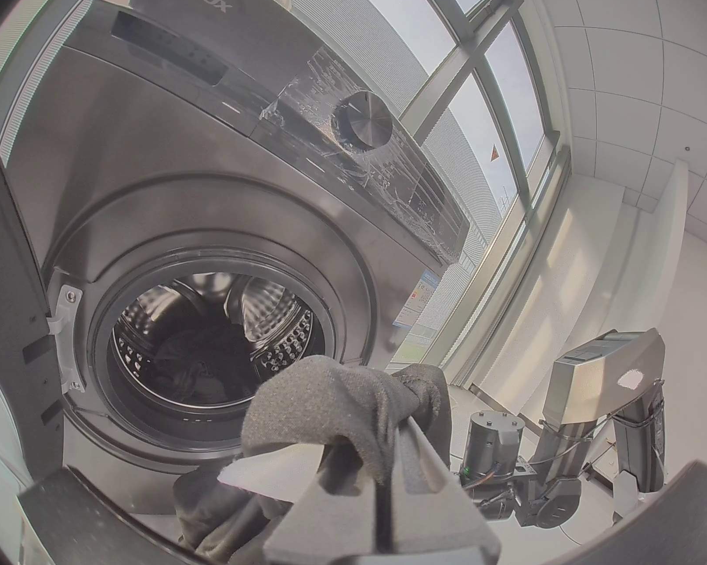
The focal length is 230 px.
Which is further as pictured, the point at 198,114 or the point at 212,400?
the point at 212,400

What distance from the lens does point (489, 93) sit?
3.337ft

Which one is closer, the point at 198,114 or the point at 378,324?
the point at 198,114

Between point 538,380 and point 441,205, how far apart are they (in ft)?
8.019

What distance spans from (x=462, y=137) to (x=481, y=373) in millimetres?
2209

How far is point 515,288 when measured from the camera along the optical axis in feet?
6.406

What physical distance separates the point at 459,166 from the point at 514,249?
120.0 cm

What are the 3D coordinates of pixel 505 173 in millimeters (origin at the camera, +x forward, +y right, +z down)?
(1529, 1236, -925)

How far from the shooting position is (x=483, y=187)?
1463 millimetres

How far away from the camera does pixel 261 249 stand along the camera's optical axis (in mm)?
223

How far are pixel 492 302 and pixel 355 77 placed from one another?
223.4 centimetres

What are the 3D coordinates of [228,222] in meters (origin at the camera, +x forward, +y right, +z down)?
(0.194, -0.115, -0.054)

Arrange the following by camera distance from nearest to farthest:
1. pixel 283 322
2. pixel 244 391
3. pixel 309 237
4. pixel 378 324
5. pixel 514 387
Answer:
pixel 309 237, pixel 378 324, pixel 244 391, pixel 283 322, pixel 514 387

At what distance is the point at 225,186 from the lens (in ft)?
0.575

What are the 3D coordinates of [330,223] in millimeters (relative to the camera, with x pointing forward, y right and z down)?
(242, -26, -64)

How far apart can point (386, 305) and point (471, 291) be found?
186.0cm

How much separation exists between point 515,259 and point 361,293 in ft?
7.321

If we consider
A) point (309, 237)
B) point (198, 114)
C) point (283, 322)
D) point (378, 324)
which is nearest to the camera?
point (198, 114)

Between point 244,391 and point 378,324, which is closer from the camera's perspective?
point 378,324

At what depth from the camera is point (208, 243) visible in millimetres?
191

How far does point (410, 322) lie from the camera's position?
0.409 metres

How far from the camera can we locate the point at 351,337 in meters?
0.349

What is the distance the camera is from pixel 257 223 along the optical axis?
0.209 metres
